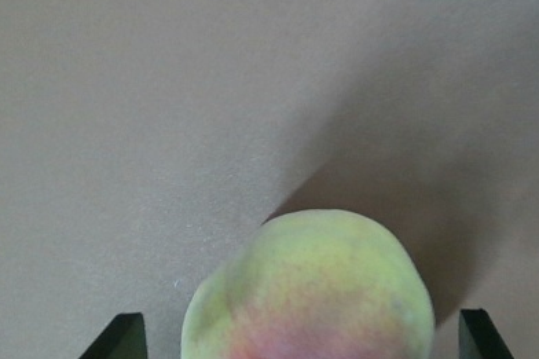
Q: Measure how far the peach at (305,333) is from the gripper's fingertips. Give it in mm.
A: approximately 13 millimeters
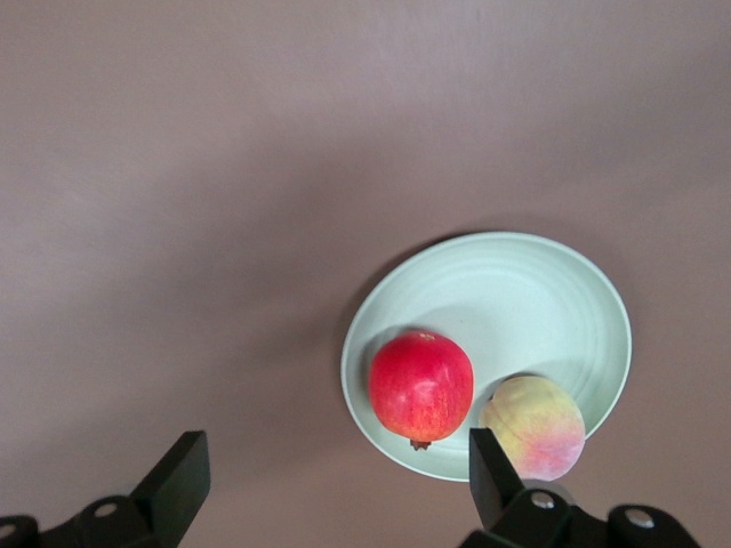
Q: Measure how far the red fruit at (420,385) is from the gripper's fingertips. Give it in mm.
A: approximately 135 millimeters
